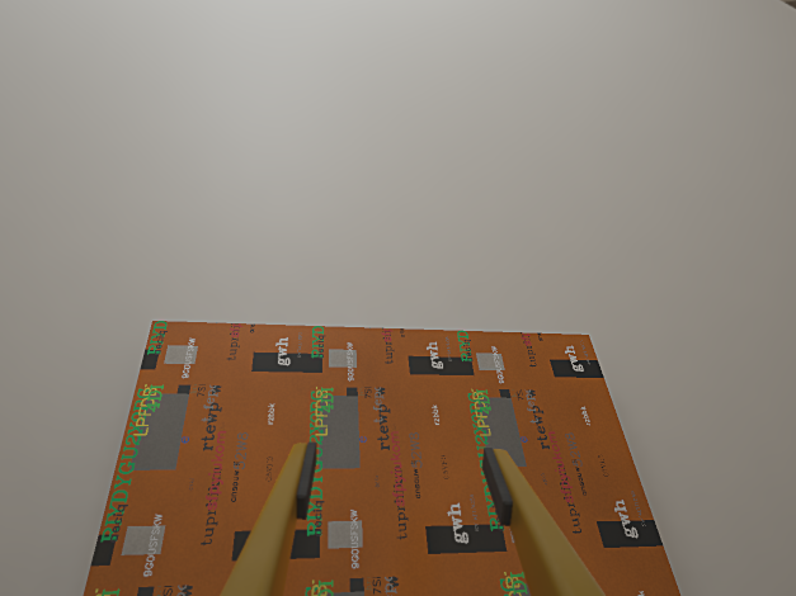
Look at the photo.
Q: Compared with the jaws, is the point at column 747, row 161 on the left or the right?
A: right
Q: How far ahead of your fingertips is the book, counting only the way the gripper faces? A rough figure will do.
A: about 0.03 m
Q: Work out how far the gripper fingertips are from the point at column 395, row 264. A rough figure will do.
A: about 0.12 m
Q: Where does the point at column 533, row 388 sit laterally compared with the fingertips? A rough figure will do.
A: 0.06 m to the right
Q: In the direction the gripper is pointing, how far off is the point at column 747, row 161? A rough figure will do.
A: about 0.23 m
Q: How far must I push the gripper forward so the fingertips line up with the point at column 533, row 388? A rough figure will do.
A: about 0.06 m
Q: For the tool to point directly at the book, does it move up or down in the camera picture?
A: down
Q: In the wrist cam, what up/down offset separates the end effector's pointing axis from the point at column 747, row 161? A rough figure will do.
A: 0.07 m up
